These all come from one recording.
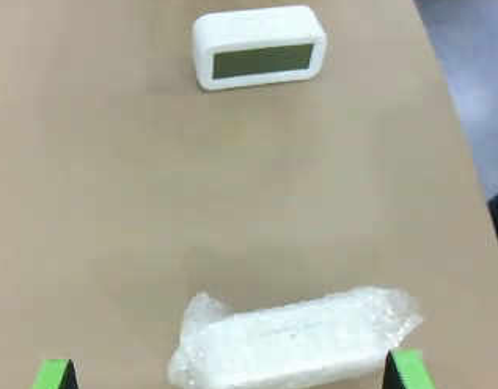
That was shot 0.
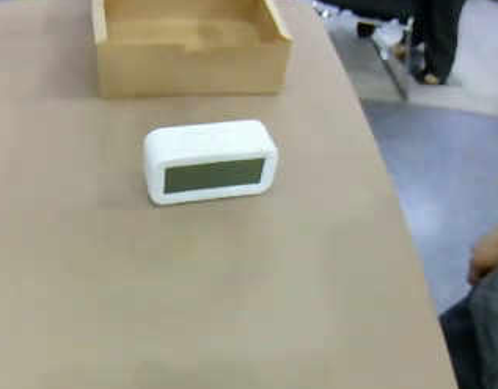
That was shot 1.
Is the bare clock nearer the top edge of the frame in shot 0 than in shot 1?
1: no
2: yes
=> 2
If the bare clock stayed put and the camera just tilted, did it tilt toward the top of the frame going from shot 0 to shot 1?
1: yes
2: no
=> 1
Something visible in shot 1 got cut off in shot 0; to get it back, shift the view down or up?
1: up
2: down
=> 1
